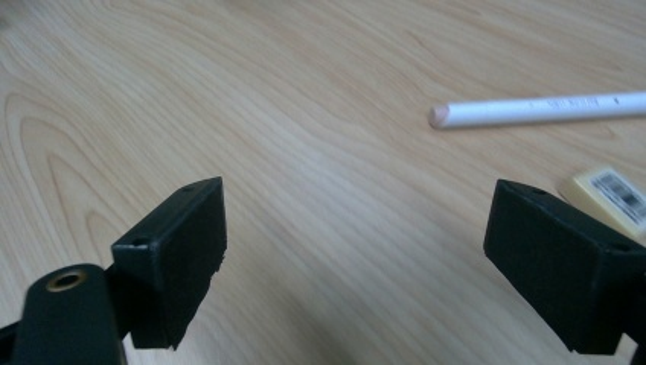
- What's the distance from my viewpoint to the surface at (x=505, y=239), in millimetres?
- Its depth is about 87 mm.
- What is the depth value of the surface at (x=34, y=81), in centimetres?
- Maybe 21.0 cm.
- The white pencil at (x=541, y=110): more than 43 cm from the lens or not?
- no
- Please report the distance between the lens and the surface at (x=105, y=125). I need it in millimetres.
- I'd estimate 187 mm.
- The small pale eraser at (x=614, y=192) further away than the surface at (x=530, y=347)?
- yes
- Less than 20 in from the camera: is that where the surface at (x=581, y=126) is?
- yes
